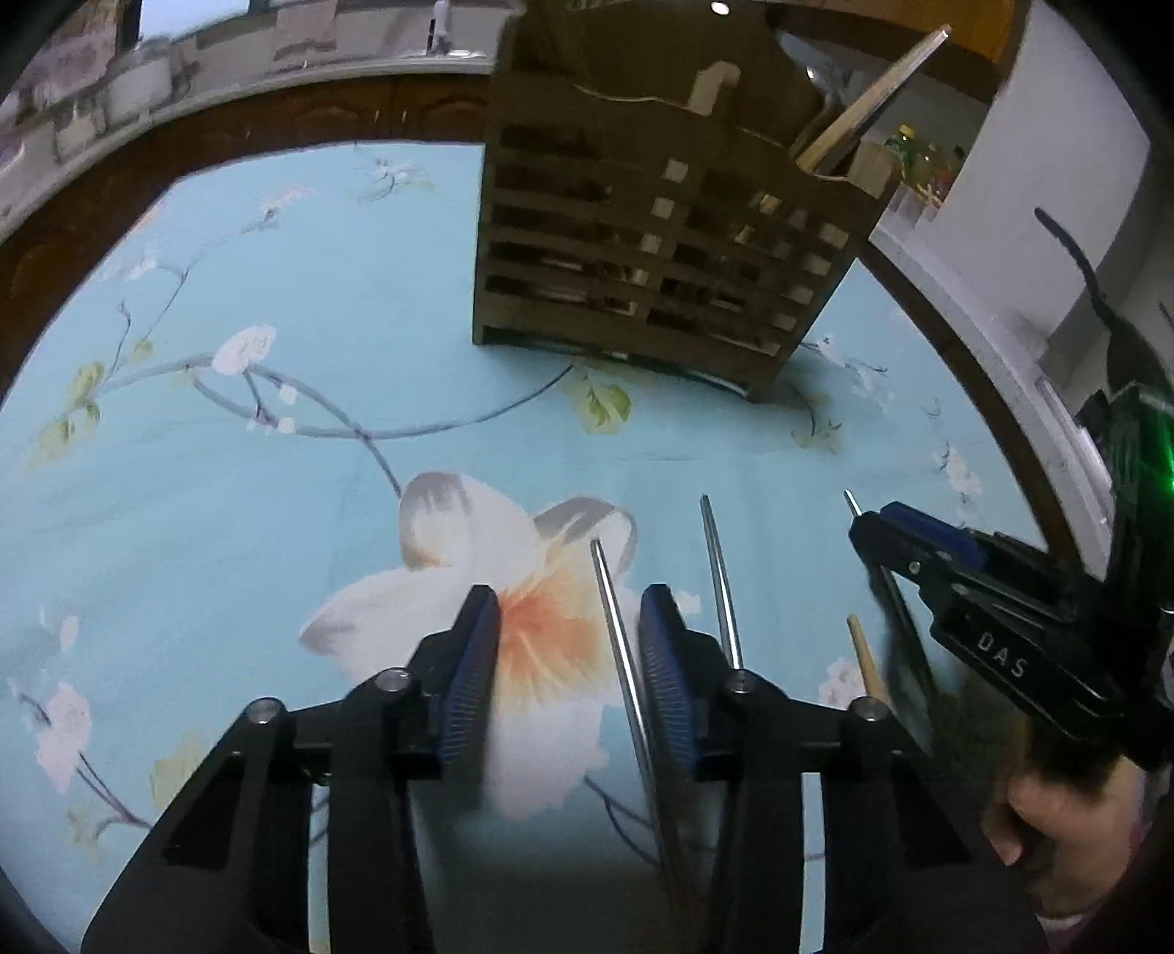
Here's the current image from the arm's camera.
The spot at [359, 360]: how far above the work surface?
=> Its height is 0.0 in.
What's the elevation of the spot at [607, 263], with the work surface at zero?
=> It's 1.8 in up.
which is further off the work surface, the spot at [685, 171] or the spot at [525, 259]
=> It's the spot at [685, 171].
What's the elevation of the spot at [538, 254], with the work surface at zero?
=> It's 1.7 in up.
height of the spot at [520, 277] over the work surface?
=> Its height is 1.3 in.
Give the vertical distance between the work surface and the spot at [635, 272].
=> It's 1.8 in up.
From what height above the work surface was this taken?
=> The camera is at 5.0 in.
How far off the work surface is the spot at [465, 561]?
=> Its height is 0.0 in.
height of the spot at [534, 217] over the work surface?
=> It's 2.3 in up.
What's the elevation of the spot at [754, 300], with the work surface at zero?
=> Its height is 1.9 in.
